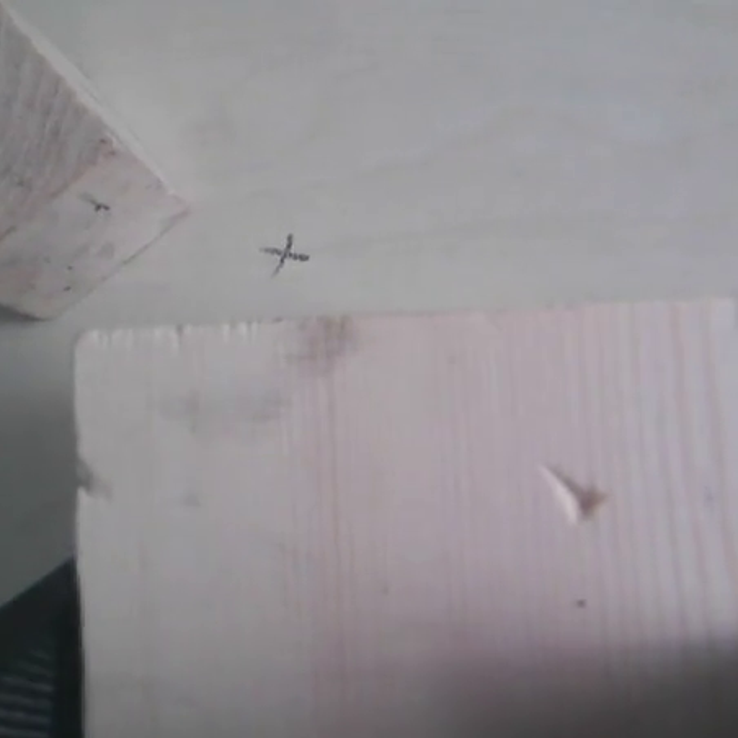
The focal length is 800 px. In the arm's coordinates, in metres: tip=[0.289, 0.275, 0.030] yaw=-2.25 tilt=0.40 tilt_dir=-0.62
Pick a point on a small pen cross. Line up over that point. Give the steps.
Small pen cross: pixel (288, 253)
Spot straight below the gripper: (439, 584)
Offset right in the picture ≈ -0.034 m
Offset up in the picture ≈ 0.058 m
Picture right, in the arm's axes = (cos(yaw), sin(yaw)) = (cos(-2.25), sin(-2.25)) = (-0.628, -0.778)
Picture up, in the arm's axes = (-sin(yaw), cos(yaw)) = (0.778, -0.628)
Move = offset right × picture right + offset up × picture up = -0.034 × (-0.628, -0.778) + 0.058 × (0.778, -0.628) = (0.066, -0.010) m
Target = tip + move = (0.289, 0.275) + (0.066, -0.010) = (0.355, 0.265) m
Length of the move = √(0.066² + (-0.010)²) = 0.067 m
Lined up already (within 0.02 m)? 0.067 ≥ 0.02, so no
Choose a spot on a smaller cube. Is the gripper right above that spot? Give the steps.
Smaller cube: pixel (22, 162)
Spot straight below the gripper: (439, 584)
Offset right in the picture ≈ -0.073 m
Offset up in the picture ≈ 0.066 m
Picture right, in the arm's axes = (cos(yaw), sin(yaw)) = (cos(-2.25), sin(-2.25)) = (-0.628, -0.778)
Picture up, in the arm's axes = (-sin(yaw), cos(yaw)) = (0.778, -0.628)
Move = offset right × picture right + offset up × picture up = -0.073 × (-0.628, -0.778) + 0.066 × (0.778, -0.628) = (0.097, 0.015) m
Target = tip + move = (0.289, 0.275) + (0.097, 0.015) = (0.386, 0.290) m
Length of the move = √(0.097² + 0.015²) = 0.098 m
Lined up (within 0.02 m)? 0.098 ≥ 0.02, so no
